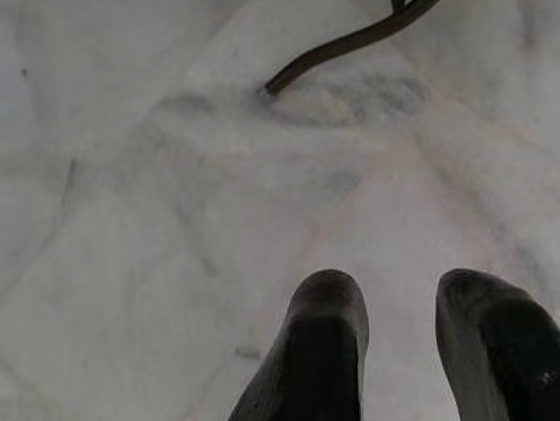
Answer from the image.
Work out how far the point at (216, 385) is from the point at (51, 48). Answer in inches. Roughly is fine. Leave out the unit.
24
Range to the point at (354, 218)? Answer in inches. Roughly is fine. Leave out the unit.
29
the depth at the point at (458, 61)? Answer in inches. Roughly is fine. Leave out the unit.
31
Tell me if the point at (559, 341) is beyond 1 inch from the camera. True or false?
True
